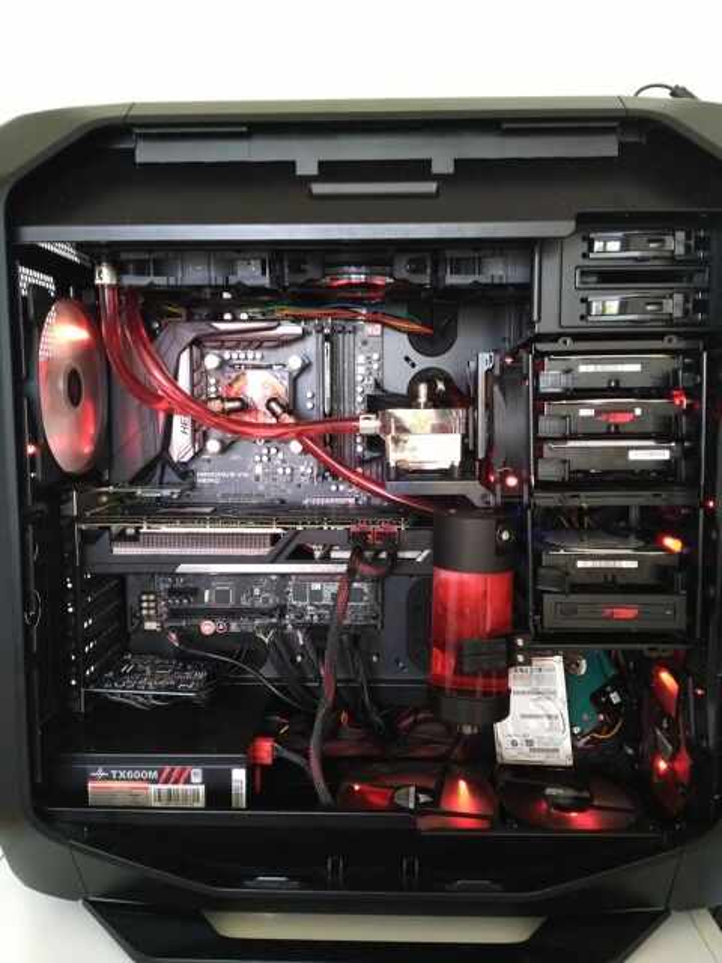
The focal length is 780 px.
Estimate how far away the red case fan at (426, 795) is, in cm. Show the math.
Edge pixels: (337, 788), (498, 808)
True size: about 13.6 cm
Apparent size = sqrt((498 - 337)^2 + (808 - 788)^2) = 162 px
Distance = focal length * true size / apparent size = 780 * 13.6 / 162 = 65.5 cm
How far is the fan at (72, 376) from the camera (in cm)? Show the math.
Edge pixels: (67, 298), (76, 475)
True size: about 13.7 cm
Apparent size = sqrt((76 - 67)^2 + (475 - 298)^2) = 177 px
Distance = focal length * true size / apparent size = 780 * 13.7 / 177 = 60.4 cm
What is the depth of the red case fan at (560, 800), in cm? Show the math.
Edge pixels: (500, 801), (638, 807)
True size: about 11.5 cm
Apparent size = sqrt((638 - 500)^2 + (807 - 801)^2) = 138 px
Distance = focal length * true size / apparent size = 780 * 11.5 / 138 = 65.0 cm
